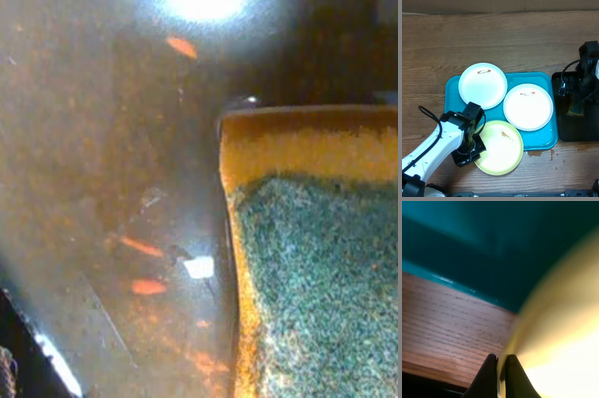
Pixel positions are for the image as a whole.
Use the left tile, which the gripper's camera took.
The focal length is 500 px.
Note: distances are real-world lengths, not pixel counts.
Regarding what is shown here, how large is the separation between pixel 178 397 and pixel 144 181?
0.070 meters

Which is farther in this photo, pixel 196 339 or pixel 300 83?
pixel 196 339

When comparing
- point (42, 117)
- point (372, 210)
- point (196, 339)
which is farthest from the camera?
point (196, 339)

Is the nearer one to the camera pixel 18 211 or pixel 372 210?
pixel 372 210

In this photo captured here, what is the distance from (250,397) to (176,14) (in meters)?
0.079

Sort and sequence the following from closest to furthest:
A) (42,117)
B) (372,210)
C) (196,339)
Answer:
(372,210), (42,117), (196,339)

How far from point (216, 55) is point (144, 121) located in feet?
0.066

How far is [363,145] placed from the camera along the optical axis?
76 mm

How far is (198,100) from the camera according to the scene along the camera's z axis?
0.097 meters

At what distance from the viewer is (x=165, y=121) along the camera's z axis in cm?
10.0

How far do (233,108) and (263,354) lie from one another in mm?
49

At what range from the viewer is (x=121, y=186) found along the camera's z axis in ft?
0.360

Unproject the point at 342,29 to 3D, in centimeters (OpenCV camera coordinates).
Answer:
(2.5, -3.0, 8.5)

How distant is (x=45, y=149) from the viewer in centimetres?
10.8

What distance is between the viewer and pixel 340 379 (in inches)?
3.70

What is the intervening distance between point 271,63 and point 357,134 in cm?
2.3

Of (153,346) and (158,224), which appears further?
(153,346)

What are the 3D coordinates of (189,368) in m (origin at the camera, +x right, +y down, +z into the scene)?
(-0.002, 0.046, 0.136)

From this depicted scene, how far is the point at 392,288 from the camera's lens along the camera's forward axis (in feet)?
0.272

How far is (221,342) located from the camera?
129 millimetres

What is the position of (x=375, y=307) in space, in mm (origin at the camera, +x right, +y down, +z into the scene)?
(31, 19, 85)

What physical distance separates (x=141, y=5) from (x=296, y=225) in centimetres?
4.8

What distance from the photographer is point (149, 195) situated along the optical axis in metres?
0.110
